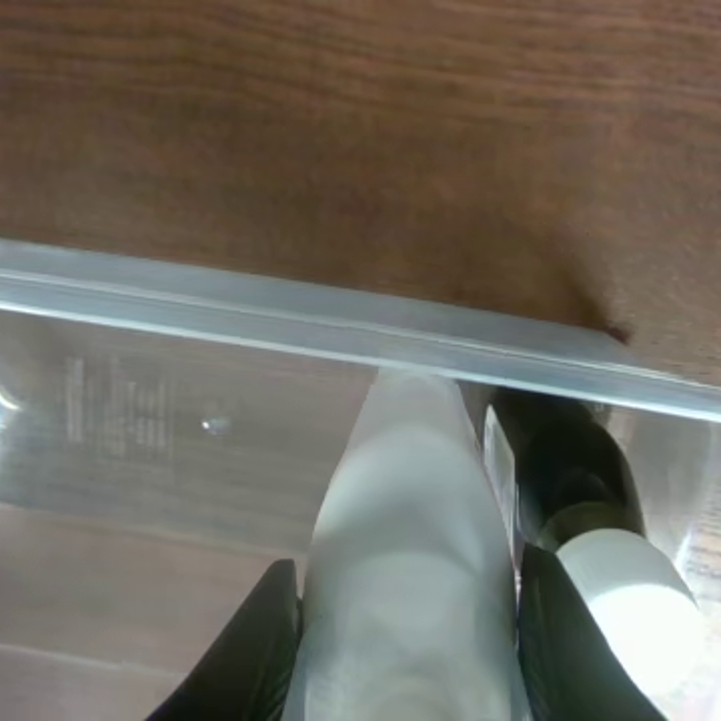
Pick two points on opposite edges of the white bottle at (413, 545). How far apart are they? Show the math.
True size ≈ 2.9 cm
Edge pixels: (311, 545), (507, 545)
Size in the image = 507 - 311 = 196 px
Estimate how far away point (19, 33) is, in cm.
21.7
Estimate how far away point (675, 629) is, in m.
0.137
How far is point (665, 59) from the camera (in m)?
0.205
